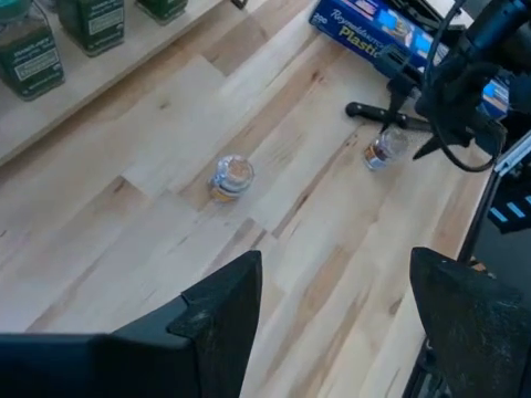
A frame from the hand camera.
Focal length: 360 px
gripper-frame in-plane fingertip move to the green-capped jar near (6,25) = 21.2 cm left, then 8.6 cm up
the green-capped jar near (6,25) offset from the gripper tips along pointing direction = 17.2 cm
